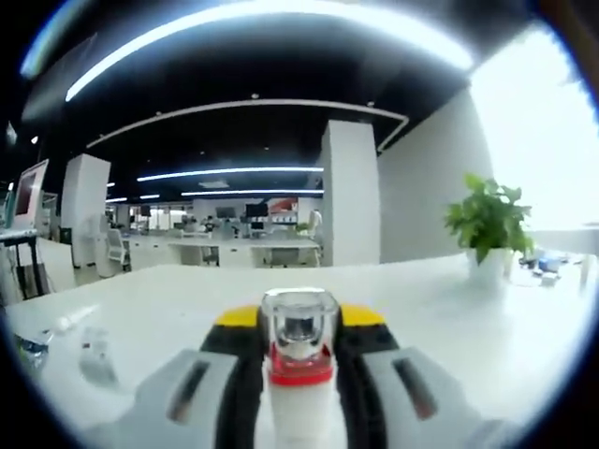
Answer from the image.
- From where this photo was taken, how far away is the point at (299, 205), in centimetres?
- 526.4cm.
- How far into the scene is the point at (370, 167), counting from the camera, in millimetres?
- 2655mm.
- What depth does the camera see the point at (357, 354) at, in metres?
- 0.063m.
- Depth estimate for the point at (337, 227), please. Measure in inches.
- 102.8in.
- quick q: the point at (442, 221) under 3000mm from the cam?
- Yes.
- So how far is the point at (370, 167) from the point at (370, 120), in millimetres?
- 840mm.
